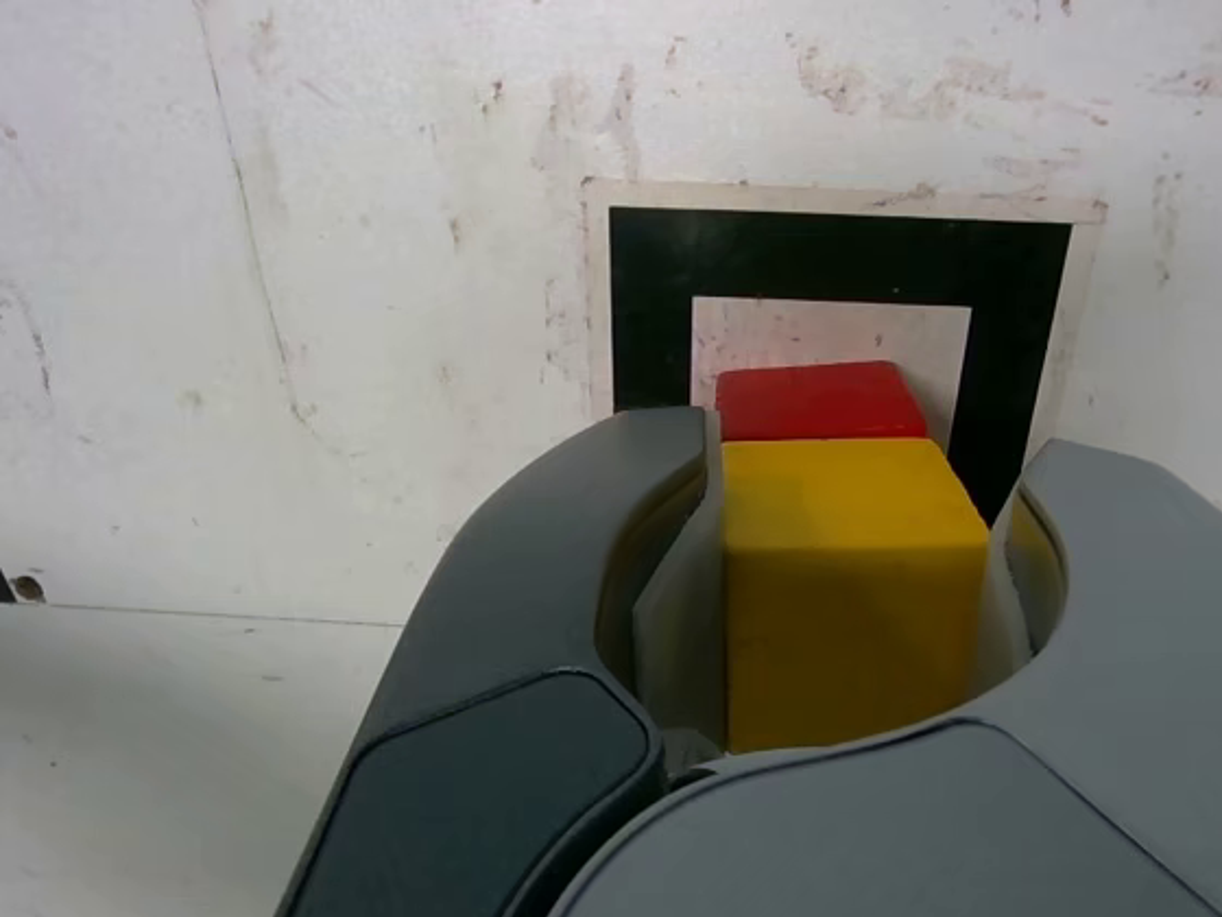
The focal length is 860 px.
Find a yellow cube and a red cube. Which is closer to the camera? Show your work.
Yellow cube: pixel (845, 588), depth ≈ 11.4 cm
Red cube: pixel (821, 400), depth ≈ 16.7 cm
Comparison: 11.4 < 16.7
Closer: yellow cube
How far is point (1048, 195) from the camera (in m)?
0.168
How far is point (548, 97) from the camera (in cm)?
16.6
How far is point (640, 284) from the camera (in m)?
0.182
